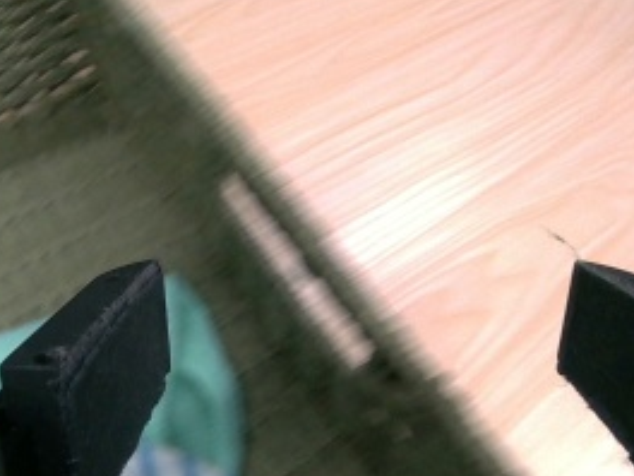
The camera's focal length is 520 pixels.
the spot at (270, 42) depth value:
0.353 meters
closer one (the spot at (567, 215), the spot at (481, 438)):
the spot at (481, 438)
depth at the spot at (361, 210):
0.290 meters
3D distance between the spot at (361, 210) and the spot at (30, 419):
0.239 meters
depth at the spot at (462, 212):
0.297 meters
the spot at (392, 176) depth:
0.305 meters
